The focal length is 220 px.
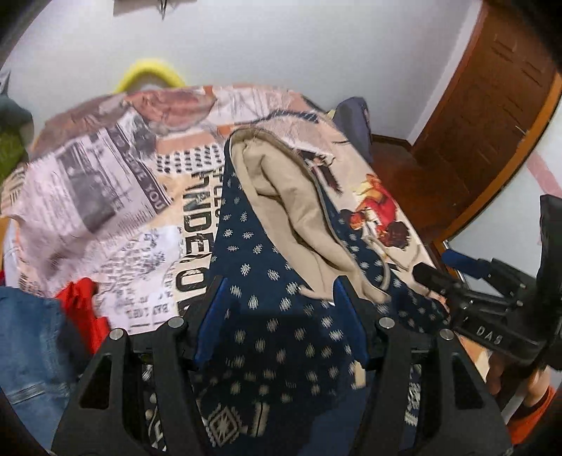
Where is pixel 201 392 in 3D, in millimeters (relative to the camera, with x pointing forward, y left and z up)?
(138, 71, -147)

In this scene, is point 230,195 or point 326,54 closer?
point 230,195

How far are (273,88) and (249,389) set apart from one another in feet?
1.864

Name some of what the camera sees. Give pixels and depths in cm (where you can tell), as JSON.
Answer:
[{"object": "navy patterned hoodie", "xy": [278, 337], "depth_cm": 17.5}, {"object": "red cloth", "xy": [84, 309]}, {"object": "printed newspaper-style cover", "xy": [105, 196], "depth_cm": 24.1}, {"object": "wooden door", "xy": [492, 105]}, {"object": "beige-lined hood", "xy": [295, 207], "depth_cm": 27.3}]

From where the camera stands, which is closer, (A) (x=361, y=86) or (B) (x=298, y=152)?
(B) (x=298, y=152)

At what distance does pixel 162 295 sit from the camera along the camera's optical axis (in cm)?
19.8

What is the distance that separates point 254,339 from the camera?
0.544 feet

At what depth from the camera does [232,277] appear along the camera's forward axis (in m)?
0.200

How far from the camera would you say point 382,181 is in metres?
1.312

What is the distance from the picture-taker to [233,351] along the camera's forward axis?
150mm

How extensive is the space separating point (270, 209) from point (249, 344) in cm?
16.5

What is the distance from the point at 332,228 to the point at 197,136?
28.5cm

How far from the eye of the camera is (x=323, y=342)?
0.185 meters

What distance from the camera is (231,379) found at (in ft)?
0.468

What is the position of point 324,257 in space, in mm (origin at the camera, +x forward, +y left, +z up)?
(250, -50, -37)

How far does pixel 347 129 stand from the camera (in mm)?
1164

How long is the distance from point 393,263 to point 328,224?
14.8 centimetres

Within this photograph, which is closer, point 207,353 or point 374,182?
point 207,353
